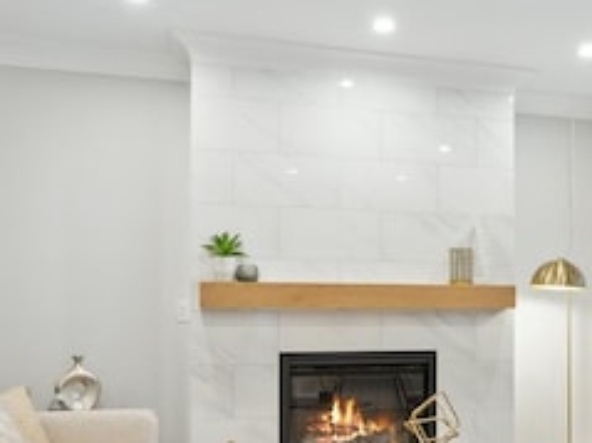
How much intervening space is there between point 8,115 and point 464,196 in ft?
8.59

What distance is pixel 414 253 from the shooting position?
466 cm

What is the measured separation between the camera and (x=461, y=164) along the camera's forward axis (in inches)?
187

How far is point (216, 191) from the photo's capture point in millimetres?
4512

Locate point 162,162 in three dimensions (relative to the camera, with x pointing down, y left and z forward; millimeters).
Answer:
(-325, 744, 4853)

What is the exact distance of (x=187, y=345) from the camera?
4563mm

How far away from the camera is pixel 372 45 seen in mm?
4507

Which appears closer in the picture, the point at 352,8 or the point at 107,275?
the point at 352,8

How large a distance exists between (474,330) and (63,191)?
251 centimetres

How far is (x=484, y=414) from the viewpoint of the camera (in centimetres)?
457

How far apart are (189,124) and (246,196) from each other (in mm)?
593

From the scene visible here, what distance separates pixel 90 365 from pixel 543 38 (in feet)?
10.3

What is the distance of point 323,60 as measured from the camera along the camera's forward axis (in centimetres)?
466

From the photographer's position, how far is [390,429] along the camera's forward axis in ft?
15.1

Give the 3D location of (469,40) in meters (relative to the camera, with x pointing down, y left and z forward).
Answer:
(-0.99, -0.97, 4.35)

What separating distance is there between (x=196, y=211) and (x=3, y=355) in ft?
4.38

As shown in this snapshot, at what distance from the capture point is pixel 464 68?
4734 millimetres

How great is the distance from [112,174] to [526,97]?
268cm

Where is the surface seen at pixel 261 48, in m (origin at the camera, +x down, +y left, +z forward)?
(-0.94, 0.16, 4.55)
